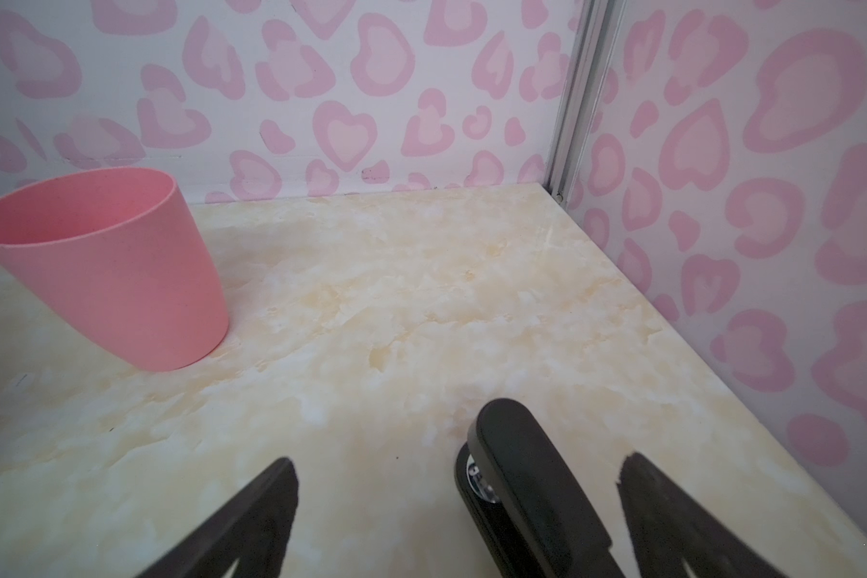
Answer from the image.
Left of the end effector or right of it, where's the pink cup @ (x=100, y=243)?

For the pink cup @ (x=100, y=243), it's left.

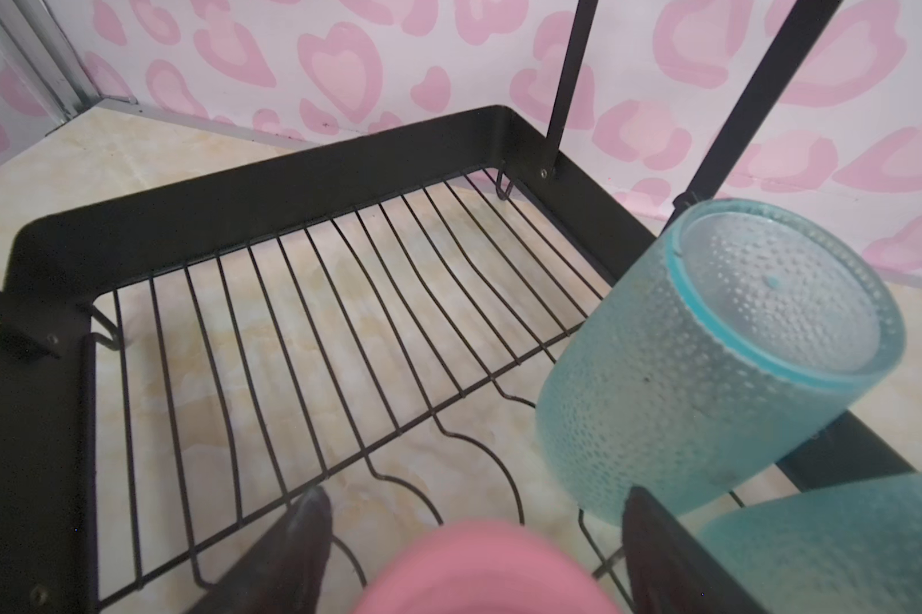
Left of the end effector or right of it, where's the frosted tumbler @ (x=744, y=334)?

For the frosted tumbler @ (x=744, y=334), it's right.

